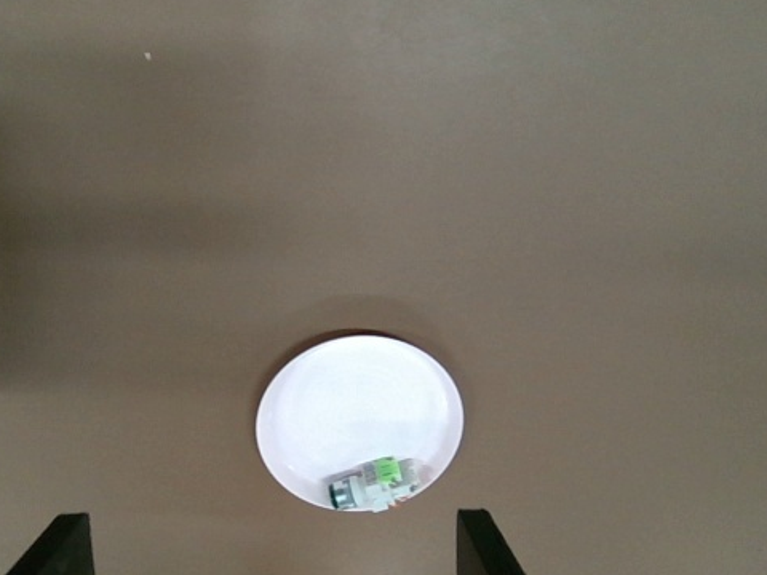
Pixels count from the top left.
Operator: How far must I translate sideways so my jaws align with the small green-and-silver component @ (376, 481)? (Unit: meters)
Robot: 0.070 m to the right
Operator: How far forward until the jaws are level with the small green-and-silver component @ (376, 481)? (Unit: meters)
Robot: 0.381 m
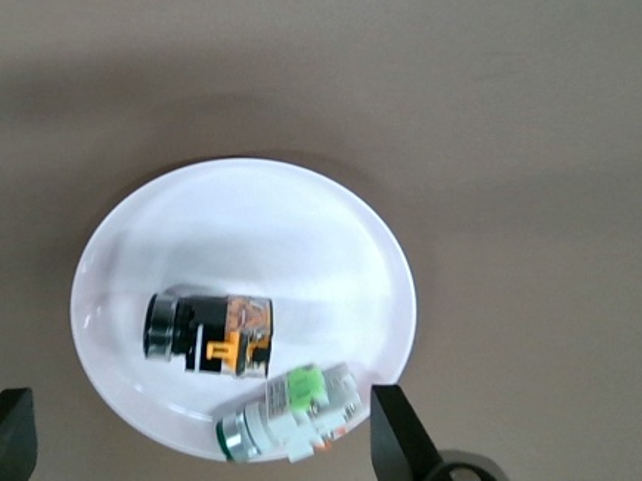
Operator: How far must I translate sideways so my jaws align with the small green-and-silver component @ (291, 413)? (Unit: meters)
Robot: 0.040 m to the right
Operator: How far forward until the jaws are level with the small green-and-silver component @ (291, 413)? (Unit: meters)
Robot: 0.134 m
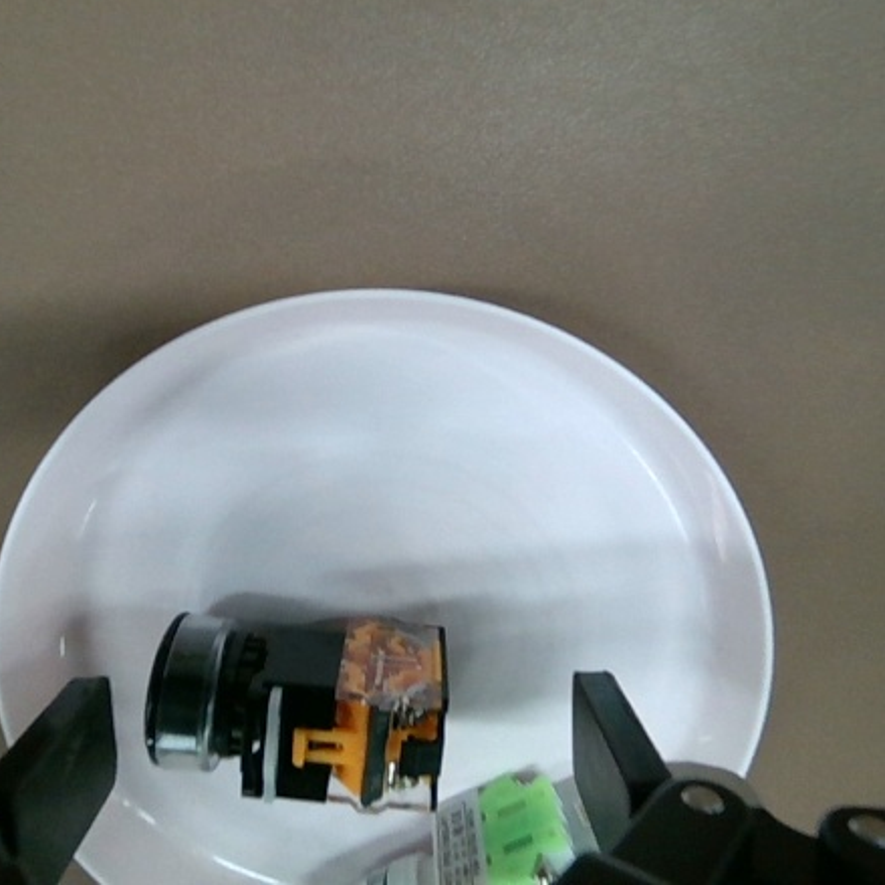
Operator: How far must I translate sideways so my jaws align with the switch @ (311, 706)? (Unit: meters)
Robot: 0.007 m to the left
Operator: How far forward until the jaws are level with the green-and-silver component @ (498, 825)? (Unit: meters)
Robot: 0.026 m
